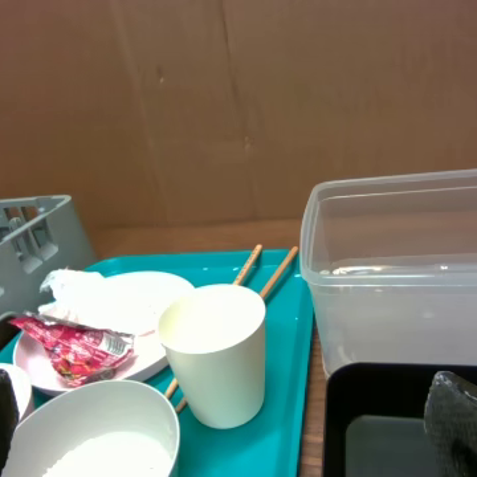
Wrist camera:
Determine the physical width of the cup near (212, 333). Report lengths in metres. No need to be exact. Digits only.
=> 0.07
Can u tell how long the cup near (212, 333) is
Report lengths in metres. No need to be exact. Digits only.
=> 0.10
